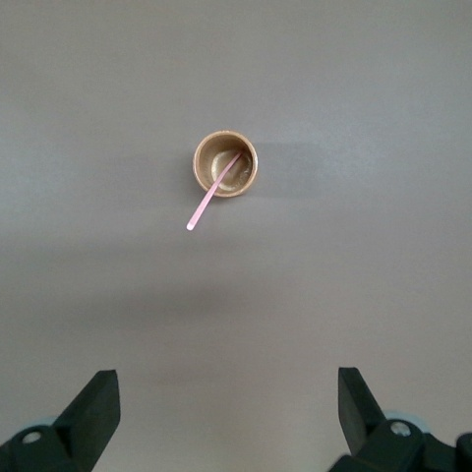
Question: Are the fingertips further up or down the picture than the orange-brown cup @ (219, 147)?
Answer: Down.

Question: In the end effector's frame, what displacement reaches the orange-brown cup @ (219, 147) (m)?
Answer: 0.033 metres to the left, 0.141 metres up, 0.374 metres forward.

